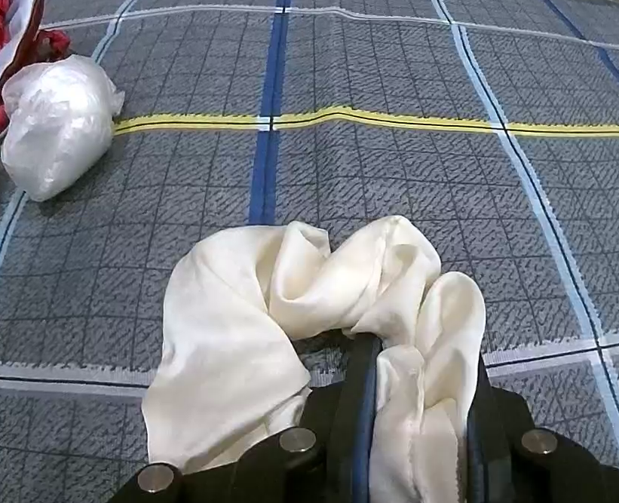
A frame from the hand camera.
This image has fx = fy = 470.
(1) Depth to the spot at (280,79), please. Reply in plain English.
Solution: The distance from the camera to the spot at (280,79) is 20.1cm.
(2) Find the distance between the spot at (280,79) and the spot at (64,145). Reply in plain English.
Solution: A string stretched from the spot at (280,79) to the spot at (64,145) would measure 10.1cm.
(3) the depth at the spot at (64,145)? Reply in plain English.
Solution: The camera is separated from the spot at (64,145) by 14.2cm.
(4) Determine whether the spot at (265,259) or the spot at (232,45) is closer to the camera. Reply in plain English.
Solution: For the spot at (265,259) versus the spot at (232,45), closer to the camera is the spot at (265,259).
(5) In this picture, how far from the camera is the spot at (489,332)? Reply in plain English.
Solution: Along the camera's viewing axis, the spot at (489,332) is 12.6cm out.
